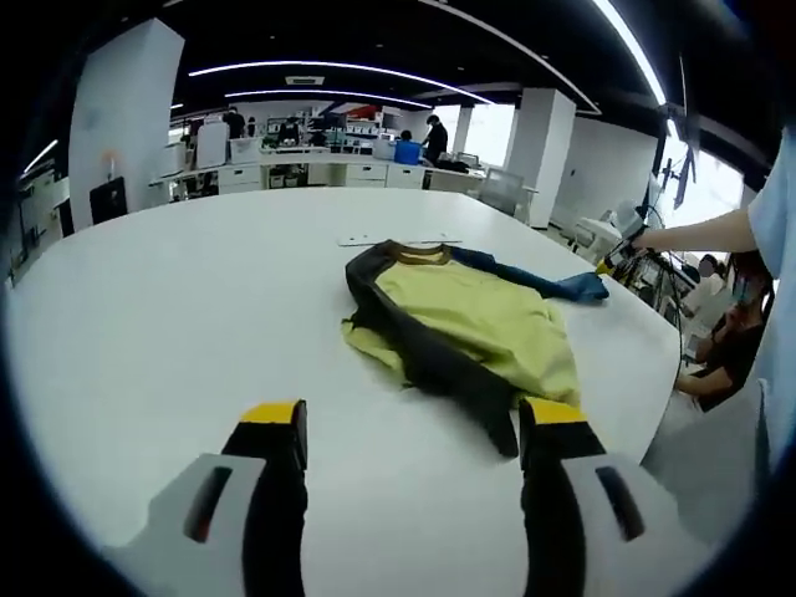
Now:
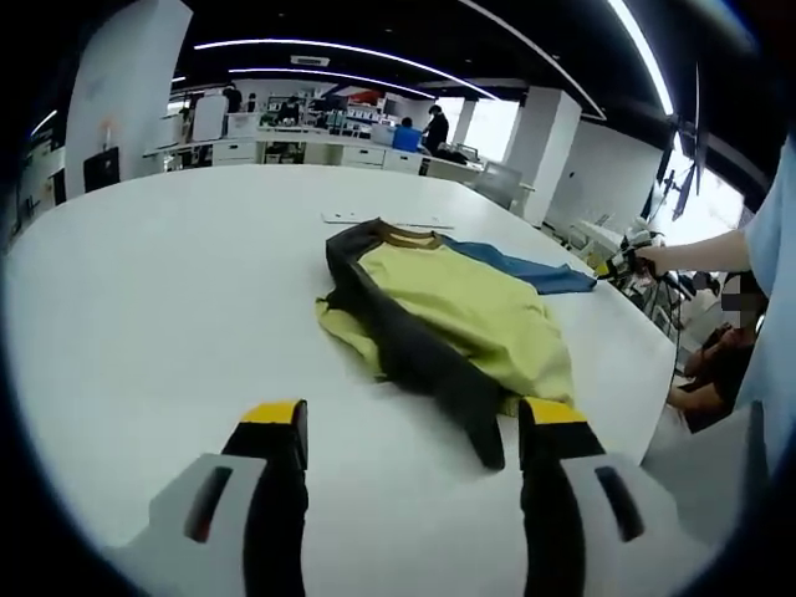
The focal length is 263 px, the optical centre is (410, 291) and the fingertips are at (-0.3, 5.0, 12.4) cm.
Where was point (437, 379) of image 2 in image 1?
[455, 383]
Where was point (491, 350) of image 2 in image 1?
[500, 354]
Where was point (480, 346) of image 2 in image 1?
[490, 351]
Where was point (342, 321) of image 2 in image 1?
[367, 338]
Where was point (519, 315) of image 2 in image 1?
[525, 320]
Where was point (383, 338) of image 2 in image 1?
[405, 351]
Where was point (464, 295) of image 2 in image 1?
[474, 306]
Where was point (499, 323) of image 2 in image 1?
[506, 330]
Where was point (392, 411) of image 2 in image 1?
[418, 413]
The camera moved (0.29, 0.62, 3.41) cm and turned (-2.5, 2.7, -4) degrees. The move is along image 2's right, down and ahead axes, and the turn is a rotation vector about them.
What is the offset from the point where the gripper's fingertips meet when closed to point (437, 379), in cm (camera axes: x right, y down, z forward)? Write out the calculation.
In image 1: (455, 383)
Lens distortion: small
With the camera's turn undone = (455, 383) rotated by (2.5, -2.7, 4) degrees = (436, 372)
Parallax in y = 372 - 379 = -7 px, too small to triangulate
Depth ≈ 20.4 cm
Right of the camera ≈ 2.2 cm
Down from the camera ≈ 7.1 cm
Offset = (right, down, depth) - fingertips = (2.2, 7.1, 20.4) - (-0.3, 5.0, 12.4) = (2.5, 2.1, 8.0) cm
Between the fingers? no
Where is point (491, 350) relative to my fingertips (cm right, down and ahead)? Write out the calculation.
In image 1: (500, 354)
Lens distortion: too large to triangulate
Depth ≈ 21.8 cm
Right of the camera ≈ 7.1 cm
Down from the camera ≈ 5.1 cm
Offset = (right, down, depth) - fingertips = (7.1, 5.1, 21.8) - (-0.3, 5.0, 12.4) = (7.4, 0.1, 9.4) cm
Between the fingers? no
